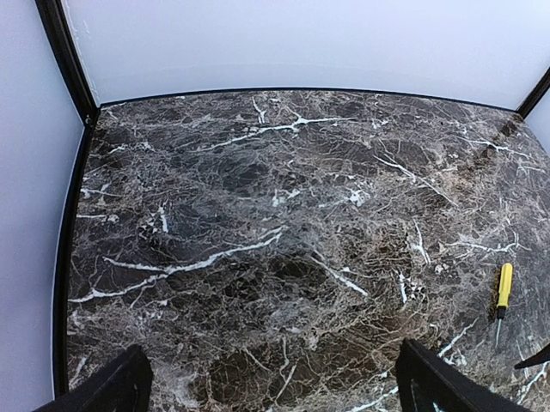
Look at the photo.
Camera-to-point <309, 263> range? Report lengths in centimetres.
Roughly 35 cm

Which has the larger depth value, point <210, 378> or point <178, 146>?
Point <178, 146>

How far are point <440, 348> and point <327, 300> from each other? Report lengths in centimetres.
Roughly 17 cm

